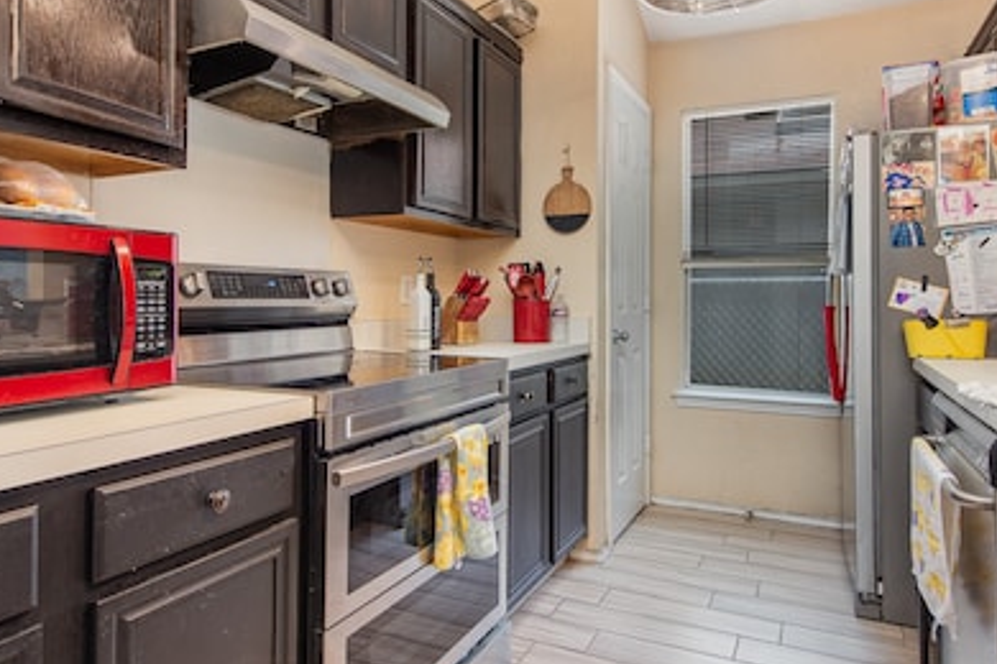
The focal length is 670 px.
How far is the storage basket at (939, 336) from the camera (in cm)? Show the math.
Endpoints: (903, 338), (988, 338)
True size ≈ 27.4 cm
Apparent size = 988 − 903 = 85 px
Distance = focal length × true size / apparent size = 670 × 27.4 / 85 = 216.0 cm
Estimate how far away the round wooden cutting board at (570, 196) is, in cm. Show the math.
Endpoints: (568, 146), (567, 235)
True size ≈ 38.8 cm
Apparent size = √((568 − 567)² + (235 − 146)²) = 89 px
Distance = focal length × true size / apparent size = 670 × 38.8 / 89 = 292.1 cm
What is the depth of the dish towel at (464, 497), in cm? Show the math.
Endpoints: (456, 430), (466, 559)
True size ≈ 33.5 cm
Apparent size = √((466 − 456)² + (559 − 430)²) = 129 px
Distance = focal length × true size / apparent size = 670 × 33.5 / 129 = 174.0 cm
